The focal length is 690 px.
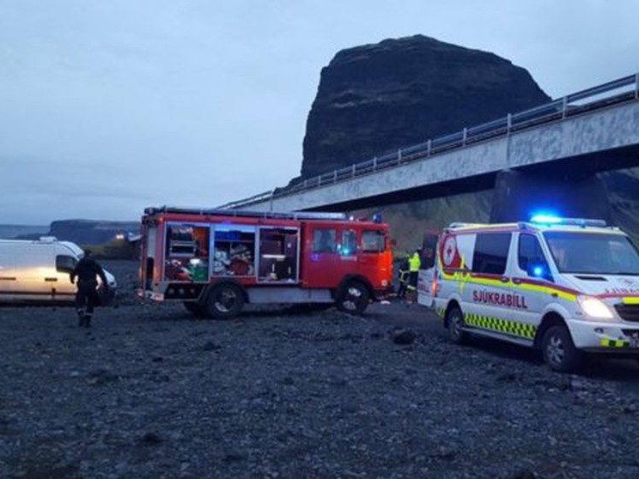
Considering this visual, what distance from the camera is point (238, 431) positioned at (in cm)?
673

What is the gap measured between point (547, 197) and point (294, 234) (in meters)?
13.6

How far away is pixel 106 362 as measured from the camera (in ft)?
35.8

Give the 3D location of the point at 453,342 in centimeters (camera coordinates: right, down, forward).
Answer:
(282, 217, 1462)

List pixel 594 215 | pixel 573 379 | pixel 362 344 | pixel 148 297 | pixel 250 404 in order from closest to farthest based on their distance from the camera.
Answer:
pixel 250 404 → pixel 573 379 → pixel 362 344 → pixel 148 297 → pixel 594 215

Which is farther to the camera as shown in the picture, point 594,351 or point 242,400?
point 594,351

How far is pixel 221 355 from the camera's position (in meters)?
11.9

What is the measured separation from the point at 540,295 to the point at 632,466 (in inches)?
221

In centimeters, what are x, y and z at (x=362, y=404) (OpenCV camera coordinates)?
(50, 192, 807)

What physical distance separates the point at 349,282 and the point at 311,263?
1317mm

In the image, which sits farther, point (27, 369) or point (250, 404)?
point (27, 369)

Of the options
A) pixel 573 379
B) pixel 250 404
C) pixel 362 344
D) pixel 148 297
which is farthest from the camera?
pixel 148 297

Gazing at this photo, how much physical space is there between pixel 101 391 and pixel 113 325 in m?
8.73

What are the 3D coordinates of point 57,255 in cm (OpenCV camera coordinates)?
(-815, 49, 2177)

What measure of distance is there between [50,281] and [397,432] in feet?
57.1

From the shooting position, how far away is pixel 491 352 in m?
13.6

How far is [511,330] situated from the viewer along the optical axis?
487 inches

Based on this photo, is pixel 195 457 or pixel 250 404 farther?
pixel 250 404

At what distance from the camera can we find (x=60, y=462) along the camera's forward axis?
224 inches

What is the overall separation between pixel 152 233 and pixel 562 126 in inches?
607

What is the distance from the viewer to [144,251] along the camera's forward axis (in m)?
18.8

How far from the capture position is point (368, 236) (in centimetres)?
2032

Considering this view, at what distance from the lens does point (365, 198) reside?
149ft
